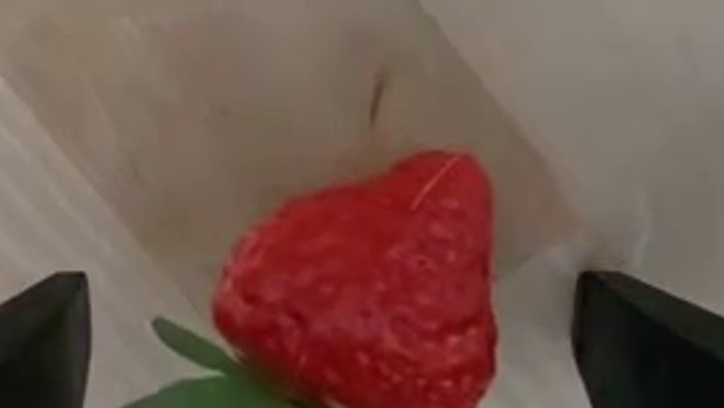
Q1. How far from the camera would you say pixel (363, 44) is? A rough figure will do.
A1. 106 mm.

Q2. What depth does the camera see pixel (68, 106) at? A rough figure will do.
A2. 109 mm.

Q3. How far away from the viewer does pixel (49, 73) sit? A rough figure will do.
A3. 108 mm.

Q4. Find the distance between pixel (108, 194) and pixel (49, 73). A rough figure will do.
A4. 18 mm.

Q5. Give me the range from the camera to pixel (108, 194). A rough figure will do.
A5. 113 mm.

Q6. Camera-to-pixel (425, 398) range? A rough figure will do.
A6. 94 mm.

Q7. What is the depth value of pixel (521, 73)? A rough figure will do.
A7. 107 mm.

